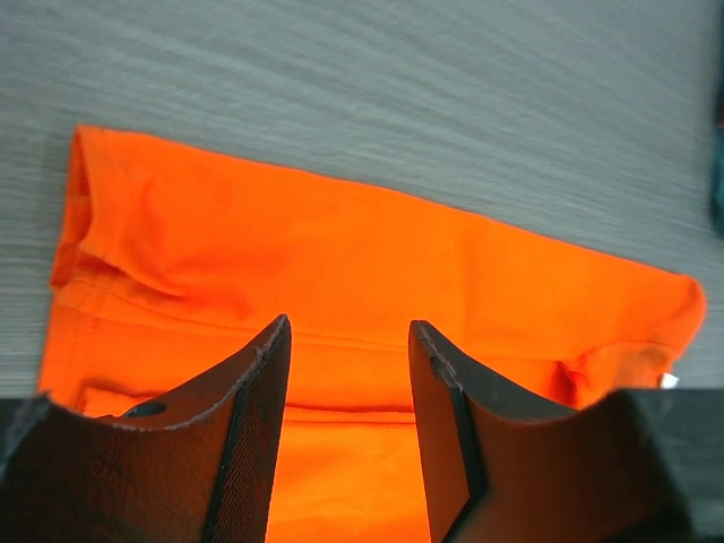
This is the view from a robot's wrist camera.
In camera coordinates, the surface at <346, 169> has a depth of 26 cm.
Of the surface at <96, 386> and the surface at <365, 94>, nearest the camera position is the surface at <96, 386>.
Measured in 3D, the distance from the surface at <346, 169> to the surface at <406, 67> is 8 cm.
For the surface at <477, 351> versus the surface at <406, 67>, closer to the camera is the surface at <406, 67>.
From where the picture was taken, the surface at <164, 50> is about 20 cm away.
